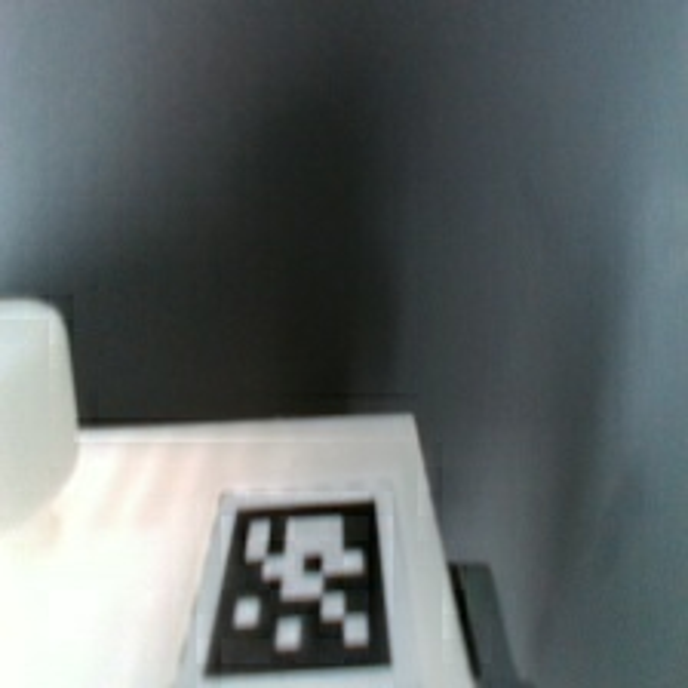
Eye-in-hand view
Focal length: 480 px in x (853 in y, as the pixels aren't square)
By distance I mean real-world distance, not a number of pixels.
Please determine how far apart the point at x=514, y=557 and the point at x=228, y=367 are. 6.7 centimeters
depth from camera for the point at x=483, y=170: 9.3 centimeters
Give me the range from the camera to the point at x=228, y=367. 10.0 centimeters
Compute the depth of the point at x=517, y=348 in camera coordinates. 10.0 centimeters
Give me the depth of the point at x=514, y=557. 10.9 centimeters
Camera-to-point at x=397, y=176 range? 9.3 centimeters
